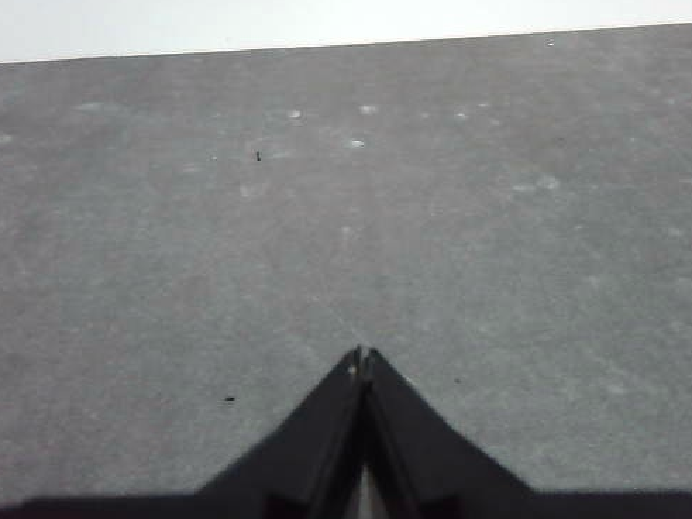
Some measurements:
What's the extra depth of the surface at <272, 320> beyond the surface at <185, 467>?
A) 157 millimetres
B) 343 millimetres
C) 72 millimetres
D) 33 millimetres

C

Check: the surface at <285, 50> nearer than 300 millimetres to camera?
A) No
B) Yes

A

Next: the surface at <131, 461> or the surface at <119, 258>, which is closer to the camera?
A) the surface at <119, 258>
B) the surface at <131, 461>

B

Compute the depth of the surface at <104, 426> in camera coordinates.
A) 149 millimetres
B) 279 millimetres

B

